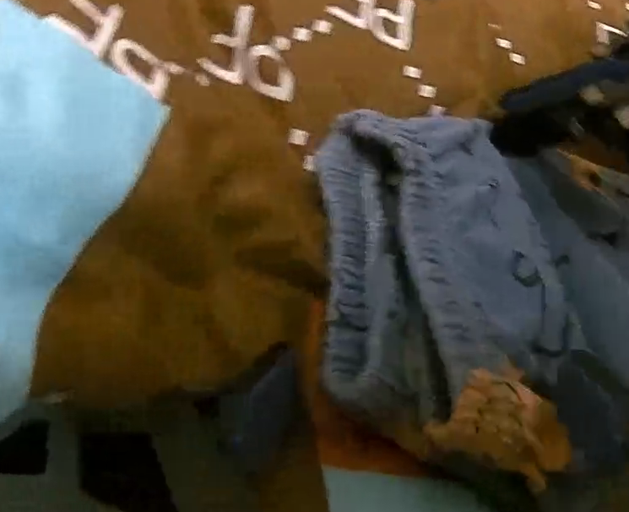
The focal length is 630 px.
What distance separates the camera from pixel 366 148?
0.174 meters

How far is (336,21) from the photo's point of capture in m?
0.205

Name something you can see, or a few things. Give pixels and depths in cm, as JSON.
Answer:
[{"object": "blue pants", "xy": [506, 284], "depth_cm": 16.4}, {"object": "brown blanket", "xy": [220, 29], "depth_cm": 17.9}]

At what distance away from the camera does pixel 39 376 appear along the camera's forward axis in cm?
11.4

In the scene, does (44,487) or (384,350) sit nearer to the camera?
(44,487)

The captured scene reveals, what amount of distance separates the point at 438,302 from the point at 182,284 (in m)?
0.062

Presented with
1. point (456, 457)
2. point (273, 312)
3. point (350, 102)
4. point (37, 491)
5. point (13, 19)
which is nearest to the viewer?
point (37, 491)

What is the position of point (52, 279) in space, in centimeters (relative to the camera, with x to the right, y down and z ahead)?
(-5.5, 0.5, 12.3)

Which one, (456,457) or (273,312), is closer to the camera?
(456,457)

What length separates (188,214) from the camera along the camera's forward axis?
14.0 centimetres

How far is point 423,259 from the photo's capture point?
155 millimetres

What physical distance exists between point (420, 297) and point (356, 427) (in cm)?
3.6

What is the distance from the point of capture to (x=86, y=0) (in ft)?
0.423

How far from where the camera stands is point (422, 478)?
147 mm

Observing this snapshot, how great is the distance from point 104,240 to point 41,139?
2.5 cm

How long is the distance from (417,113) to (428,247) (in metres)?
0.073

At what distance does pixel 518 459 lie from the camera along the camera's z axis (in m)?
0.130

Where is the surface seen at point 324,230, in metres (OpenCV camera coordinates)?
(0.003, -0.007, 0.167)
